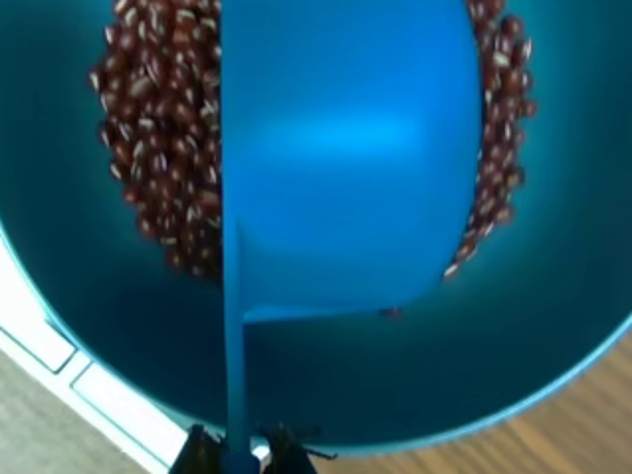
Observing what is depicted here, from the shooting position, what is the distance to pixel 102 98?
0.592 feet

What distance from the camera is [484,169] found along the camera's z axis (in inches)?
7.76

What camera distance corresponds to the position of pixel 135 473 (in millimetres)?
261

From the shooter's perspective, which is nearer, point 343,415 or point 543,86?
point 343,415

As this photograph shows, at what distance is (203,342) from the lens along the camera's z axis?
17.7cm

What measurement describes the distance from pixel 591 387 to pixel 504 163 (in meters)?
0.124

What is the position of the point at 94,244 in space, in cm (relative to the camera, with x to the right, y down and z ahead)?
(-6.1, 0.2, 17.1)

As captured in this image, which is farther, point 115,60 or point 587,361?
point 115,60

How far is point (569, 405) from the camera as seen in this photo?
27.2cm

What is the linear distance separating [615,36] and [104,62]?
137 mm

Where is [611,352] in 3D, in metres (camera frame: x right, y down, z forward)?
(0.118, 0.046, 0.269)

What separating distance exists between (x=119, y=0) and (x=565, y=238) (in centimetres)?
14.0

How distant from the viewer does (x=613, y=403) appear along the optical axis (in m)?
0.273

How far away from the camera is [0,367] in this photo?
249 millimetres

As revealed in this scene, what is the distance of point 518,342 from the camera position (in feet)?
0.558

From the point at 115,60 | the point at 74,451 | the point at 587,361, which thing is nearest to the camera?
the point at 587,361

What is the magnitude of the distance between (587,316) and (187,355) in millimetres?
100

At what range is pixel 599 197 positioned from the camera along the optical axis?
0.569 feet

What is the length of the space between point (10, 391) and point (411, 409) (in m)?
0.172

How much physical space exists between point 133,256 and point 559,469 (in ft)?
0.663

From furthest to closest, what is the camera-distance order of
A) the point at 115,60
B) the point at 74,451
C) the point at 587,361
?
the point at 74,451
the point at 115,60
the point at 587,361

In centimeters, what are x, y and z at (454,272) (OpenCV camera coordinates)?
(4.2, 1.1, 20.2)

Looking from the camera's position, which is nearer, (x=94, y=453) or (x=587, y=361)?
(x=587, y=361)
